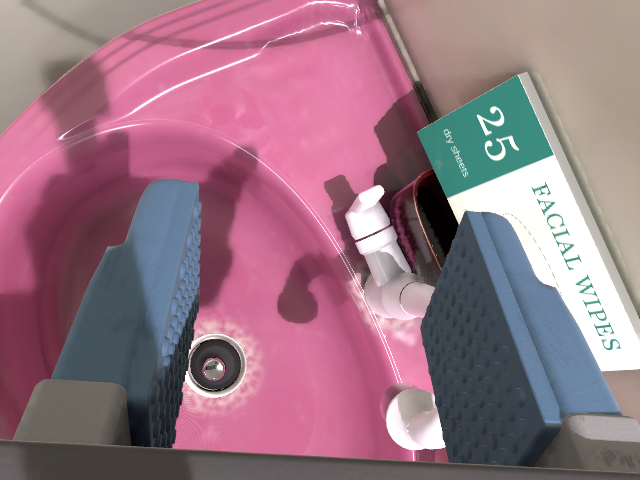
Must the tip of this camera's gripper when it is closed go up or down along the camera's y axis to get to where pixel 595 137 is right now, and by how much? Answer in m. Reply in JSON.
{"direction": "up", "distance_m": 0.051}

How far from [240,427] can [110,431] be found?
0.458 meters

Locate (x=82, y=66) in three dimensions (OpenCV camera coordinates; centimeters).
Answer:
(-16.2, -11.9, 39.4)

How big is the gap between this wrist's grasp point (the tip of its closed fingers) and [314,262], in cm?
35.3

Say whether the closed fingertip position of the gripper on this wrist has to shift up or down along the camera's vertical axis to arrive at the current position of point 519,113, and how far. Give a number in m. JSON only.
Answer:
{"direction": "up", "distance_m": 0.067}

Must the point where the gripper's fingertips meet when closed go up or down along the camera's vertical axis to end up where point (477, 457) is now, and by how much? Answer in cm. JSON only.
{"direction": "down", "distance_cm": 3.4}

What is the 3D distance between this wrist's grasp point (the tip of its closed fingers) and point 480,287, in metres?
0.038

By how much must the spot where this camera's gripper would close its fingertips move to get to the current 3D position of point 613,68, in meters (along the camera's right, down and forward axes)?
(0.115, -0.073, 0.096)

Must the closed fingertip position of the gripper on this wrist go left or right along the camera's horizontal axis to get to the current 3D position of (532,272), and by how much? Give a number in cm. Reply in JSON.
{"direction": "right", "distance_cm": 4.0}

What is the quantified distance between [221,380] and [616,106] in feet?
1.258

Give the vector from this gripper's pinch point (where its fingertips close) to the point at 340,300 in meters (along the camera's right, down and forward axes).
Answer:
(0.016, 0.044, 0.335)

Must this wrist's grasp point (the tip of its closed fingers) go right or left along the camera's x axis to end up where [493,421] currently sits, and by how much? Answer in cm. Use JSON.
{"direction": "right", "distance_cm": 2.9}

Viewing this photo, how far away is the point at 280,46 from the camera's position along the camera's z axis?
0.411 meters

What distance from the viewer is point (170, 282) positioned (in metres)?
0.093

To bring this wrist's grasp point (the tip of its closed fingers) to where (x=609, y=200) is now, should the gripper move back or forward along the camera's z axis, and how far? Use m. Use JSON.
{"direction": "forward", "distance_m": 0.135}

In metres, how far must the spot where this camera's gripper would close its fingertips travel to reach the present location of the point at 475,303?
0.036

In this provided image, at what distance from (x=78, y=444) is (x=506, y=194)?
27.7 cm

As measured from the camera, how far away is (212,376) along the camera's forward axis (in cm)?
48.5

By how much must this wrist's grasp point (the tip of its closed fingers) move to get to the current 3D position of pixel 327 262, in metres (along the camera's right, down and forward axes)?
(0.005, 0.012, 0.312)

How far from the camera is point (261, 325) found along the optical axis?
0.509 meters
